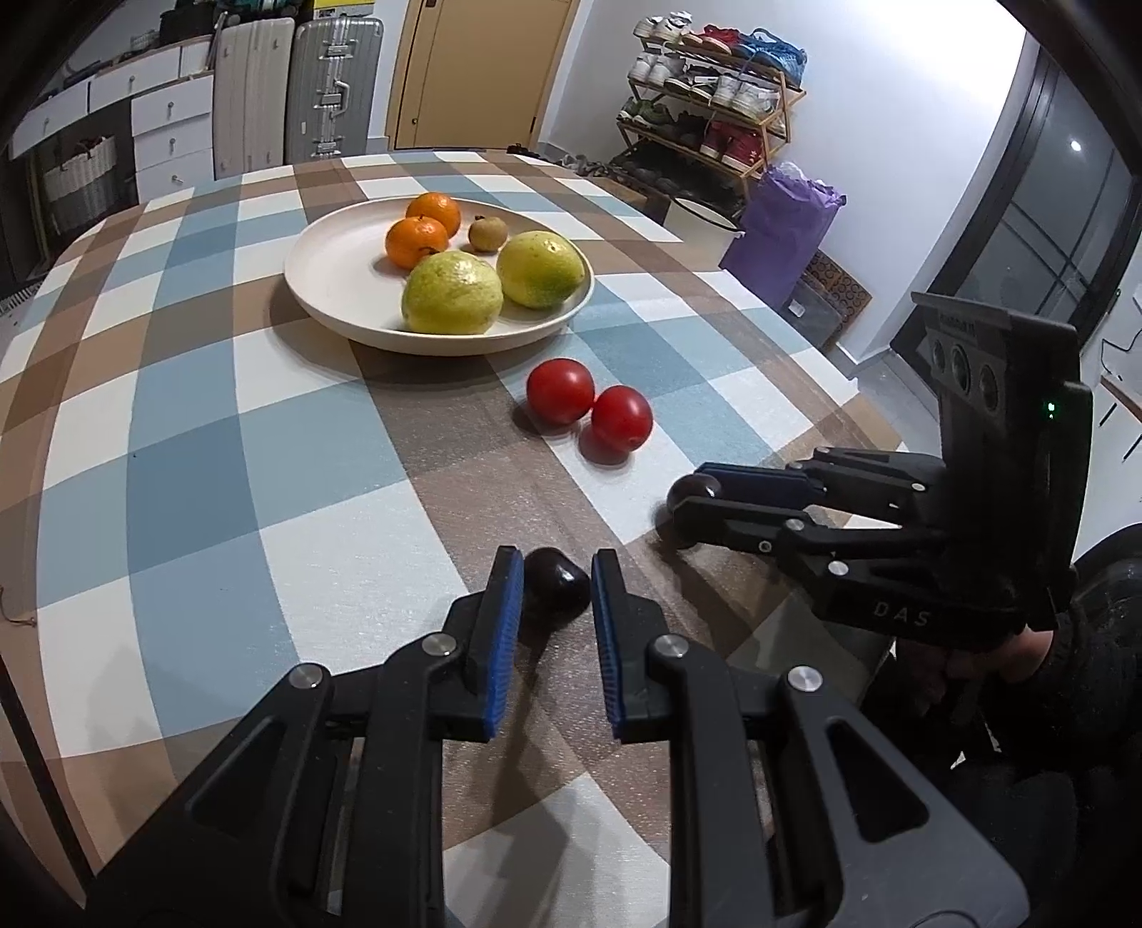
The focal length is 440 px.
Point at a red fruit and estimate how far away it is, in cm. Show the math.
Location: (561, 387)
Endpoints: (527, 391), (594, 391)
Span in pixels = 594 − 527 = 67 px
True span ≈ 3.0 cm
Depth = focal length × true span ÷ span in pixels = 440 × 3.0 ÷ 67 = 19.7 cm
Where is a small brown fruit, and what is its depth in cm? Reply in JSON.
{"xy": [489, 233], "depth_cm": 28.8}
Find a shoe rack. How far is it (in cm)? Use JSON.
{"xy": [775, 127], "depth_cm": 110.2}
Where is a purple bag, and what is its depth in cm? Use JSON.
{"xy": [791, 210], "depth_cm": 107.4}
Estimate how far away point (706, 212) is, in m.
1.247
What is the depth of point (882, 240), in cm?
105.8
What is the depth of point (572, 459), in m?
0.199
